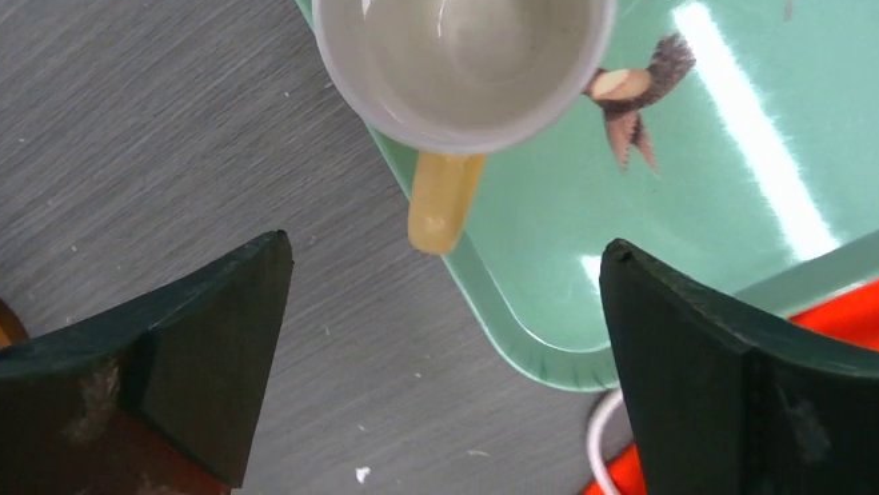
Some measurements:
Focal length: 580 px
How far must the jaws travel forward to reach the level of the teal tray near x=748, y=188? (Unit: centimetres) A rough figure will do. 7 centimetres.
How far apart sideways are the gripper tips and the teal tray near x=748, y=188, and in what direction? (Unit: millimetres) Right by 129 millimetres.
